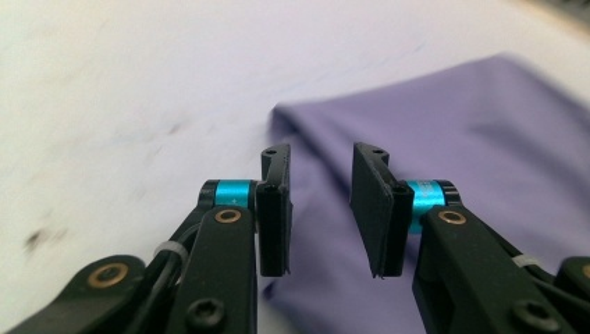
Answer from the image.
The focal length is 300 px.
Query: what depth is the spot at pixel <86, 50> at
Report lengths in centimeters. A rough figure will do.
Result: 19 centimeters
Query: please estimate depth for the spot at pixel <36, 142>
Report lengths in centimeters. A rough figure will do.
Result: 14 centimeters
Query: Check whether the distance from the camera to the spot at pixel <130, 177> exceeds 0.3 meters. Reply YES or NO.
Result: NO
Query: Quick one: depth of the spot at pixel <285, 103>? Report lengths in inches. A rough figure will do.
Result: 7 inches
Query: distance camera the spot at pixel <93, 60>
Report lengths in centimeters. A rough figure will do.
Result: 19 centimeters
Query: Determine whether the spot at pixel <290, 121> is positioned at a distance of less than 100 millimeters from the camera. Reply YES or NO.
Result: NO
